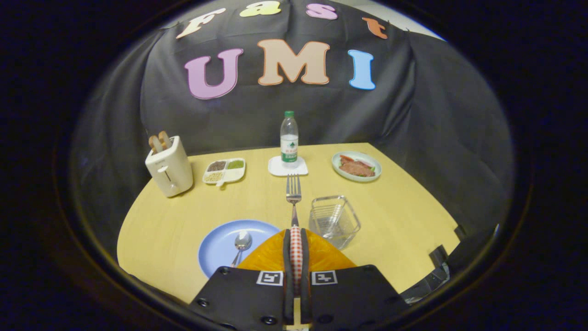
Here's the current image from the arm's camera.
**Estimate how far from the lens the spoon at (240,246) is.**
25.6 cm.

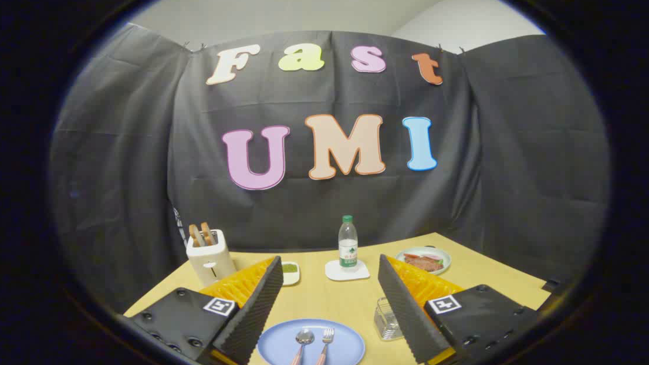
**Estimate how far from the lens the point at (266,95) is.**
76.0 cm.

